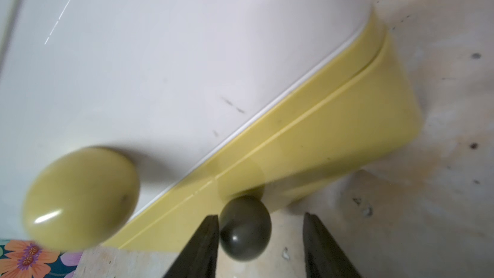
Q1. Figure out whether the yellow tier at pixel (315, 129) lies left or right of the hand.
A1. right

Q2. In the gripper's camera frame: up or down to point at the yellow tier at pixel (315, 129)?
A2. up

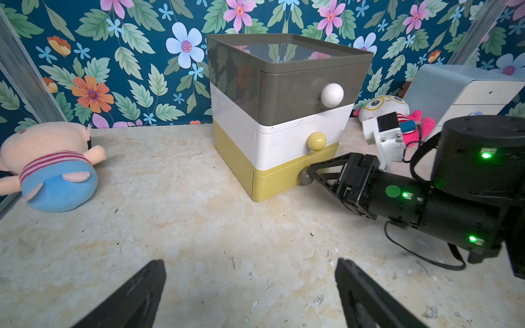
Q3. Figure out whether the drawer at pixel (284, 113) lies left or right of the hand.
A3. right

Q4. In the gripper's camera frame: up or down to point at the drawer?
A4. up

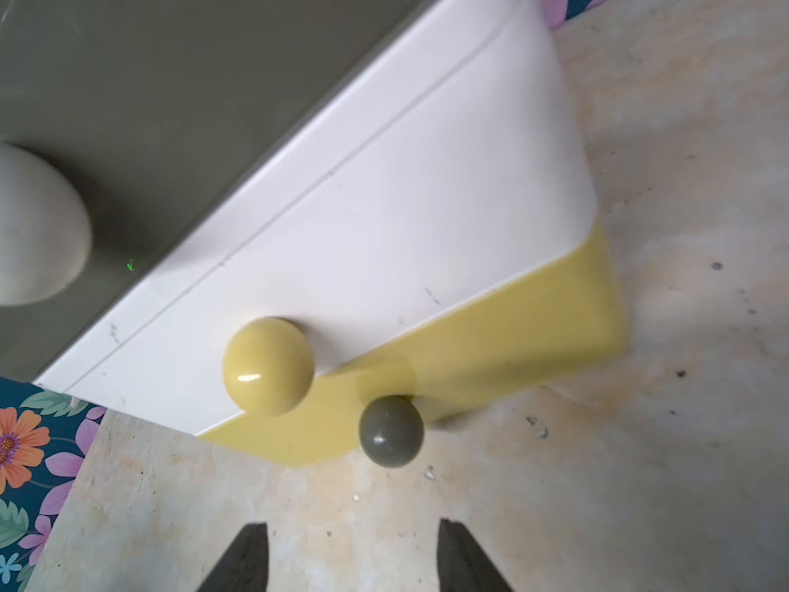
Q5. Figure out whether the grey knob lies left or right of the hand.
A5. right

